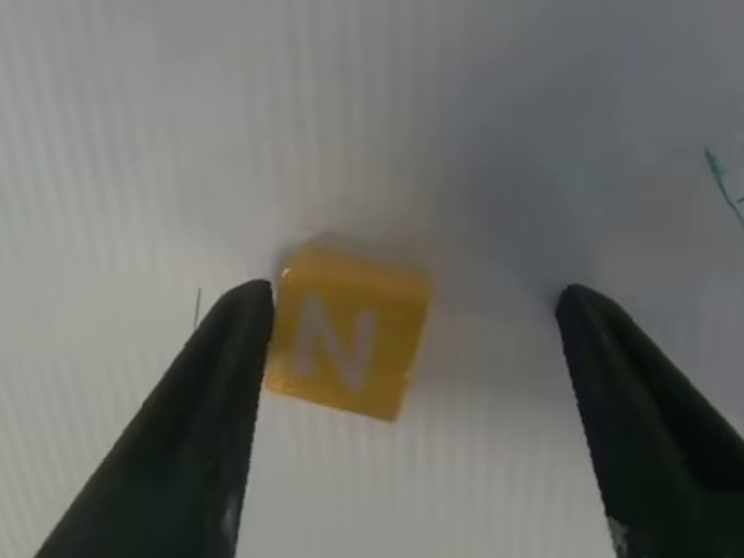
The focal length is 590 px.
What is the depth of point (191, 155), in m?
0.123
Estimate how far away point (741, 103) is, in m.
0.108
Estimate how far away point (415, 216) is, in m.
0.123
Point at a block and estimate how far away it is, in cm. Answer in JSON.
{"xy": [350, 297], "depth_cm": 12.3}
